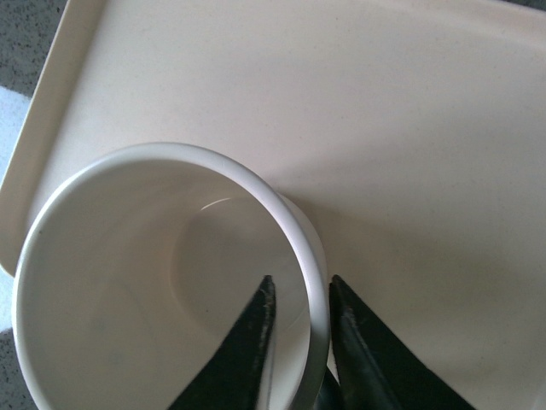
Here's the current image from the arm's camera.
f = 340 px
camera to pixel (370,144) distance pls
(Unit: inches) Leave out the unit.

6.4

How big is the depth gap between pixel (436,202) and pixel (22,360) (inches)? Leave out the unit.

2.4

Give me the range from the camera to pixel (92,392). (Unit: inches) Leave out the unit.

4.1

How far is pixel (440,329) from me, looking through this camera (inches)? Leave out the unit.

6.0

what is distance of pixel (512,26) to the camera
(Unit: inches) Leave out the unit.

6.0

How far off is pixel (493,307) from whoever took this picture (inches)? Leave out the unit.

5.8

